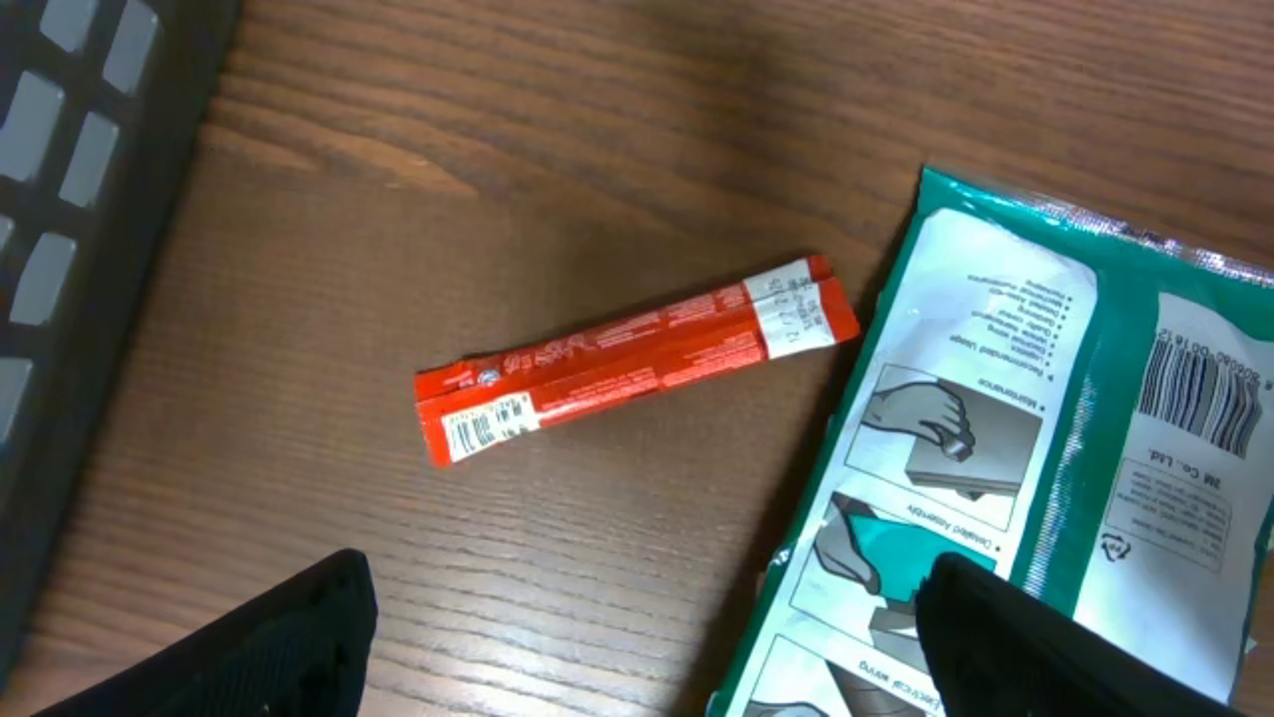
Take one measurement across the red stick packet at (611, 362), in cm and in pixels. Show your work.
True size ≈ 15.7 cm
Endpoints: (420, 423), (842, 291)
Apparent size = √((842 − 420)² + (423 − 291)²) = 442 px
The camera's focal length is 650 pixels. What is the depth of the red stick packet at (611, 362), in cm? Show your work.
Depth = focal length × true size ÷ apparent size = 650 × 15.7 ÷ 442 = 23.1 cm
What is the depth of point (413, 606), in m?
0.226
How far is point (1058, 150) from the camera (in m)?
0.248
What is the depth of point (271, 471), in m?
0.229
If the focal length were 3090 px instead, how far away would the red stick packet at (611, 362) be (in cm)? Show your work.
Depth = focal length × true size ÷ apparent size = 3090 × 15.7 ÷ 442 = 109.8 cm
